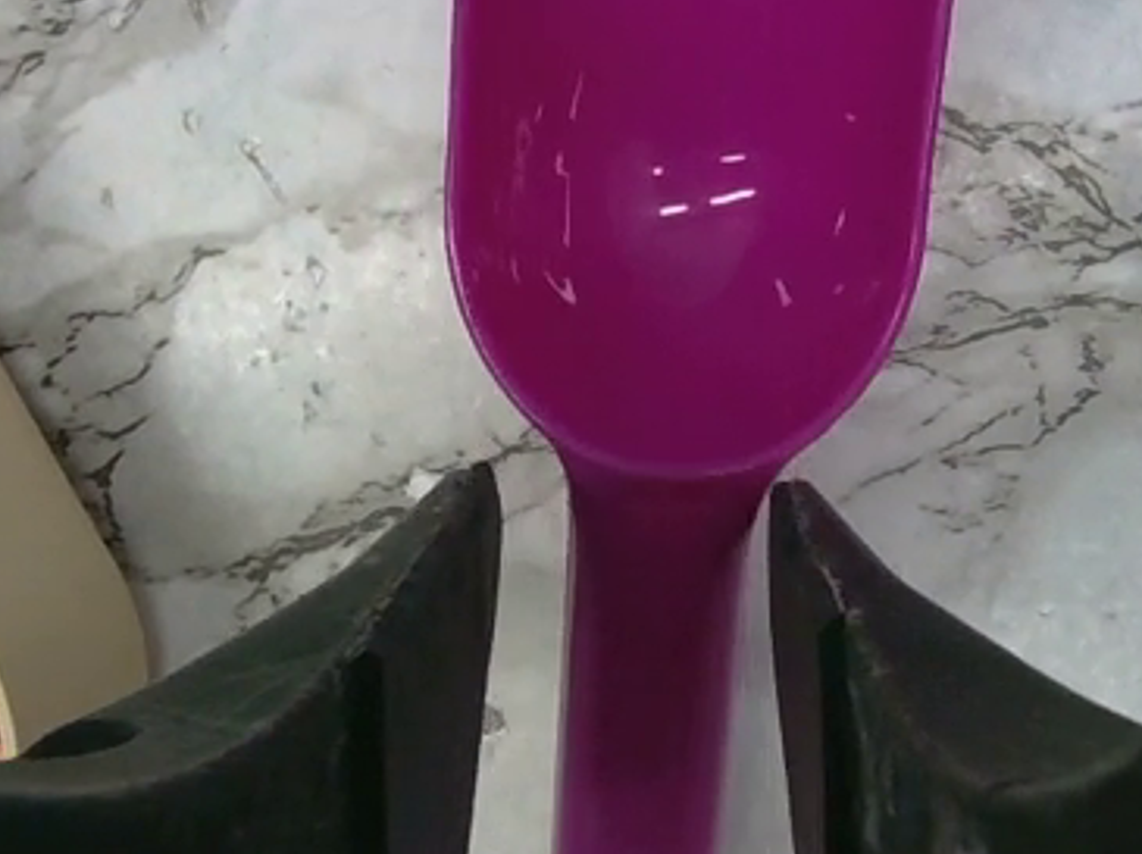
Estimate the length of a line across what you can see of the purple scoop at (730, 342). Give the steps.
True span ≈ 5.0 cm
Endpoints: (471, 329), (890, 351)
Span in pixels = √((890 - 471)² + (351 - 329)²) = 420 px
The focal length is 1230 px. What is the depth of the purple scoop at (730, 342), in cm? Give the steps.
Distance = focal length · true span / span in pixels = 1230 · 5.0 / 420 = 14.6 cm
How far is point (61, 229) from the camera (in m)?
0.196
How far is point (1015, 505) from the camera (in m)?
0.187
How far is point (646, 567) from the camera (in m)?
0.153
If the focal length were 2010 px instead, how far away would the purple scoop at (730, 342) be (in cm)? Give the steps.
Distance = focal length · true span / span in pixels = 2010 · 5.0 / 420 = 23.9 cm
